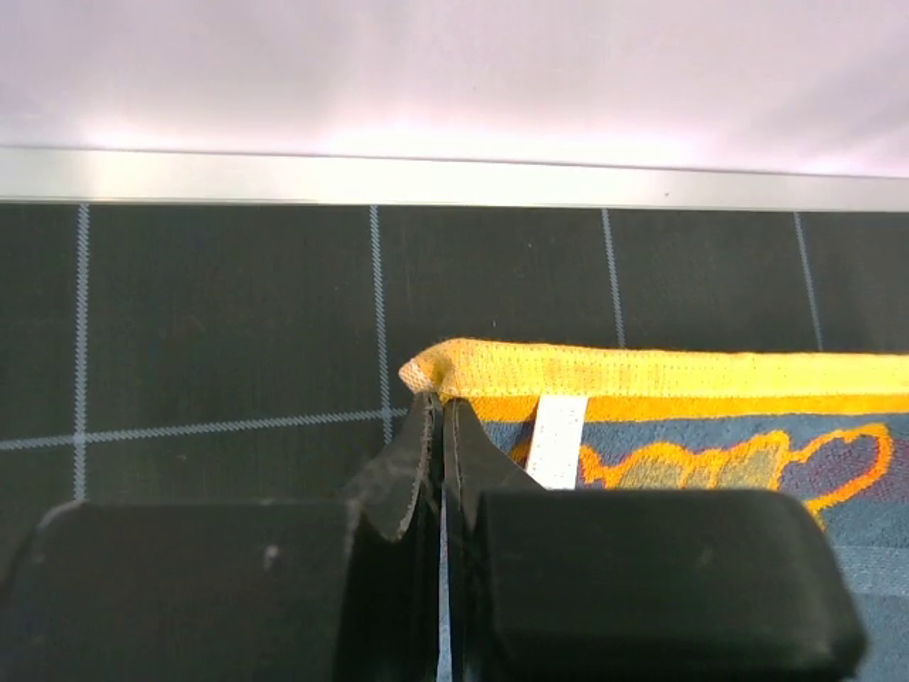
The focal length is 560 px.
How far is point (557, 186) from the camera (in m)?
0.25
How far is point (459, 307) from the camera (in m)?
0.23
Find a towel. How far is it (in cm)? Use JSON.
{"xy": [810, 426], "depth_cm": 20.8}
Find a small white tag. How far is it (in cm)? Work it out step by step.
Position in the image: (554, 455)
Edges: (533, 437), (580, 444)
Span in pixels = sqrt((580 - 533)^2 + (444 - 437)^2) = 48 px
True span: about 1.4 cm
Distance from the camera = focal length * true span / span in pixels = 560 * 1.4 / 48 = 16.3 cm
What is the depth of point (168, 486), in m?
0.19
